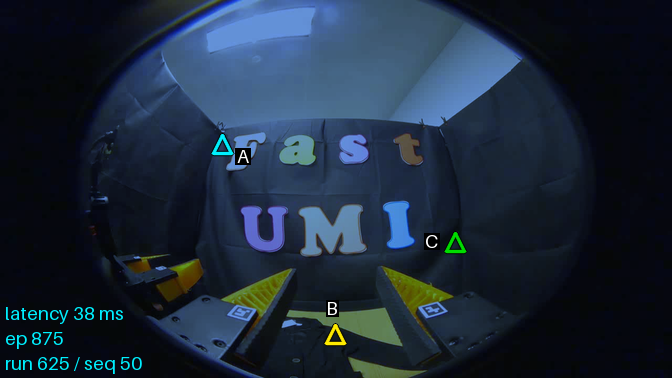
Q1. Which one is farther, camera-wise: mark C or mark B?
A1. Looks like mark C.

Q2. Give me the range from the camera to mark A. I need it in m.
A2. Close to 1.091m.

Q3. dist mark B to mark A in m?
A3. About 1.522m apart.

